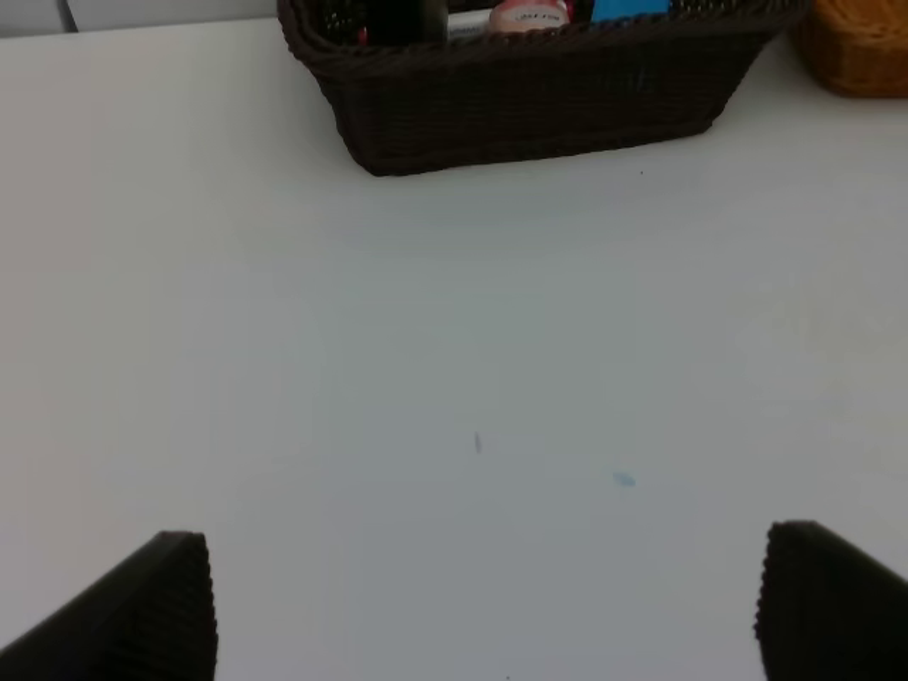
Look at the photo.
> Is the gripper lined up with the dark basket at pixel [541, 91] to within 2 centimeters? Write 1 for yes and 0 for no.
0
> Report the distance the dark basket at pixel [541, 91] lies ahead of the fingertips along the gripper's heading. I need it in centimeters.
around 39.5 centimeters
